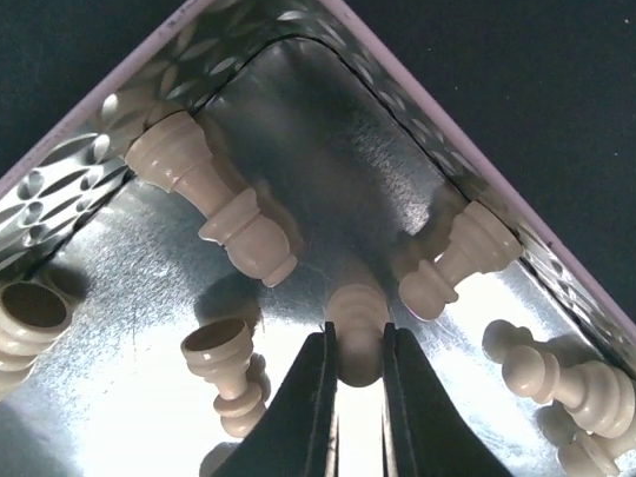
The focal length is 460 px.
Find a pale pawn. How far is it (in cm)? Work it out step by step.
Pixel: (170, 158)
Edge pixels: (148, 130), (290, 272)
Apparent size = √((290 − 148)² + (272 − 130)²) = 201 px
Physical size ≈ 4.2 cm
Distance = focal length × physical size ÷ apparent size = 460 × 4.2 ÷ 201 = 9.6 cm
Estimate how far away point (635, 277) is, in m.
0.117
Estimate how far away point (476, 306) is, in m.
0.115
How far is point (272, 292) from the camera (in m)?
0.115
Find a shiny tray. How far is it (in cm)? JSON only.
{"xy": [300, 100], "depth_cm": 10.9}
